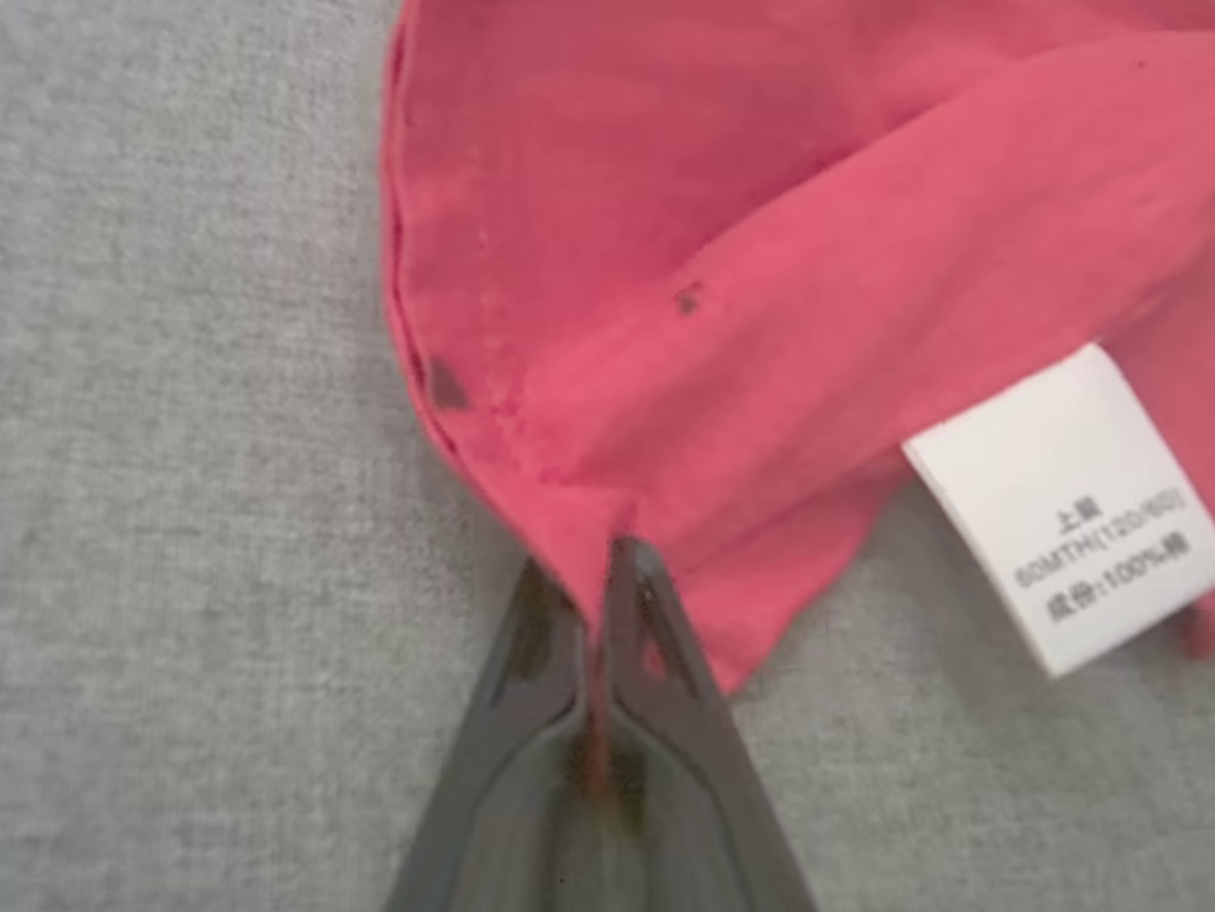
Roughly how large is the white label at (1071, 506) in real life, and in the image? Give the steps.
Physical size ≈ 3.2 cm
Endpoints: (1002, 392), (1145, 629)
Size in the image = √((1145 - 1002)² + (629 - 392)²) = 277 px
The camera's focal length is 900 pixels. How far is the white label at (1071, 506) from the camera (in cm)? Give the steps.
Depth = focal length · physical size / size in the image = 900 · 3.2 / 277 = 10.4 cm
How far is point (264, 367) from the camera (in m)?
0.098
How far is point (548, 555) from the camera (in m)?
0.090
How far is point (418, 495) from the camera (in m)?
0.097
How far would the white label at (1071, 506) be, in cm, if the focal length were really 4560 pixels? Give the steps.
Depth = focal length · physical size / size in the image = 4560 · 3.2 / 277 = 52.7 cm
